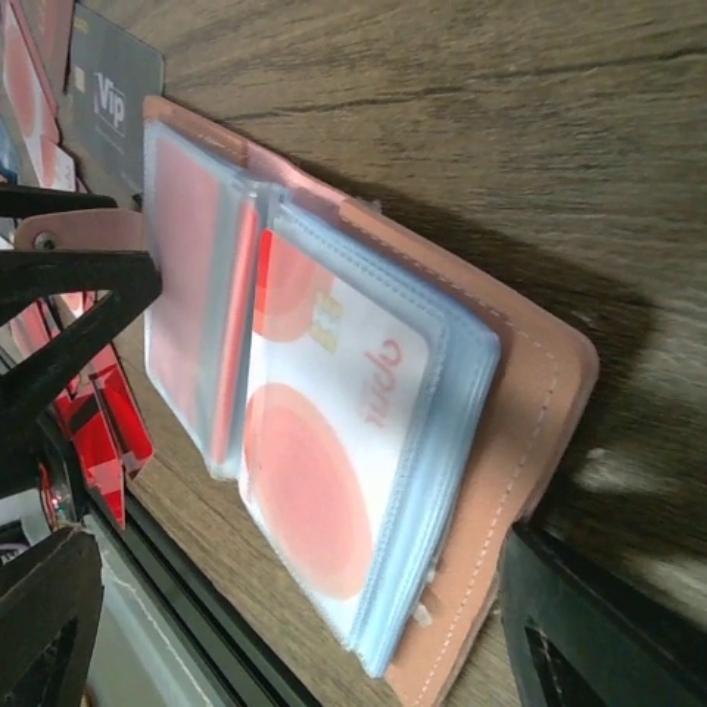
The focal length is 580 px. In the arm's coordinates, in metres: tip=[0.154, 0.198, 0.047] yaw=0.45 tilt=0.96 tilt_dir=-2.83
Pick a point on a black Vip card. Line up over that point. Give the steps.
Black Vip card: at (114, 69)
Going straight down, the gripper lands at: (407, 511)
Error right in the image ~ -0.155 m
Error up in the image ~ 0.094 m
Image right, in the arm's axes = (cos(yaw), sin(yaw)) = (cos(0.45), sin(0.45)) = (0.900, 0.435)
Image up, in the arm's axes = (-sin(yaw), cos(yaw)) = (-0.435, 0.900)
Move = error right * image right + error up * image up = -0.155 * (0.900, 0.435) + 0.094 * (-0.435, 0.900) = (-0.180, 0.017) m
Target = tip + move = (0.154, 0.198) + (-0.180, 0.017) = (-0.026, 0.215) m
Length of the move = sqrt((-0.180)**2 + 0.017**2) = 0.181 m
Lined up to begin with (within 0.02 m)? 0.181 >= 0.02, so no
